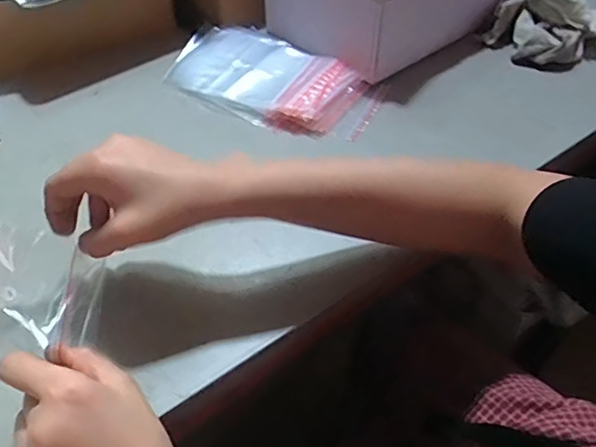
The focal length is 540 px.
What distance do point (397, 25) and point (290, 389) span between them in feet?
1.915

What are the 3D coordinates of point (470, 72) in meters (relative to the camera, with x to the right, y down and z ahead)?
(0.222, -0.195, 0.701)

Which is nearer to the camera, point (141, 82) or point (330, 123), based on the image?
point (330, 123)

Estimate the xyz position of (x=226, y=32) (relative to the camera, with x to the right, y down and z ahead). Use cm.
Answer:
(-9.2, -24.8, 69.7)

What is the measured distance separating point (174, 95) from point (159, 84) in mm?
28

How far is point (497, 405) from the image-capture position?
0.596 m

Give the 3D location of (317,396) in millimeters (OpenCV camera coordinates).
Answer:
(24, 215, 671)

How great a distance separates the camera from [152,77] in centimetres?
65.7

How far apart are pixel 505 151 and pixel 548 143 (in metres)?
0.052

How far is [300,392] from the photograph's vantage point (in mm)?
675

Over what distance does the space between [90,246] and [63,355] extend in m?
0.076

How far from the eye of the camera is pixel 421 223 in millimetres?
410

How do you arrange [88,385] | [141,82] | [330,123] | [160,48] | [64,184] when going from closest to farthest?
[88,385], [64,184], [330,123], [141,82], [160,48]

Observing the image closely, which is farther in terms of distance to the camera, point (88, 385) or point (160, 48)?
point (160, 48)

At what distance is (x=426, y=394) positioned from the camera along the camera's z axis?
64.9 cm

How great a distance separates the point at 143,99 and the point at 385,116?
28.8 cm

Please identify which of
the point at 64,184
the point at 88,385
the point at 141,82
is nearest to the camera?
the point at 88,385

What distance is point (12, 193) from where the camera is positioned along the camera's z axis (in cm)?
52.2

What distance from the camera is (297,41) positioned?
722 millimetres

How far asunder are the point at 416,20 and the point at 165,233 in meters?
0.621

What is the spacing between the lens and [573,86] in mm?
700

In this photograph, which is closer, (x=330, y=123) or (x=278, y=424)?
(x=330, y=123)

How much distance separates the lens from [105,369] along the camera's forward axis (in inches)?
14.08
